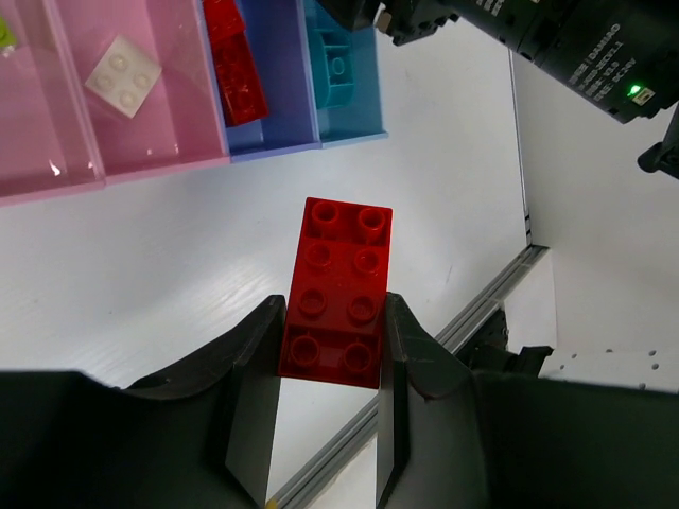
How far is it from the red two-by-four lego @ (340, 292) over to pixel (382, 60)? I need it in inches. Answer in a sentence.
The estimated distance from pixel (382, 60) to the red two-by-four lego @ (340, 292) is 14.8 inches.
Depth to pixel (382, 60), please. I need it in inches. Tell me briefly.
The camera's distance to pixel (382, 60) comes out to 17.2 inches.
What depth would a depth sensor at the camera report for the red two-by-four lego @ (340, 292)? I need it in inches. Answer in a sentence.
Along the camera's viewing axis, the red two-by-four lego @ (340, 292) is 5.3 inches out.
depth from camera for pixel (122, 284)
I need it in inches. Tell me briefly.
The distance from the camera to pixel (122, 284) is 11.8 inches.
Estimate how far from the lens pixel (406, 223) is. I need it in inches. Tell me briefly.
In camera coordinates, pixel (406, 223) has a depth of 19.8 inches.
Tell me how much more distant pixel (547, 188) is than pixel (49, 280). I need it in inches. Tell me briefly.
The extra depth of pixel (547, 188) over pixel (49, 280) is 17.7 inches.
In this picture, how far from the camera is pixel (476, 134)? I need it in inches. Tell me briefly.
The camera is separated from pixel (476, 134) by 22.6 inches.
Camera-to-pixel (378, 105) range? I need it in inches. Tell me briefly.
The distance between the lens and pixel (378, 105) is 13.8 inches.
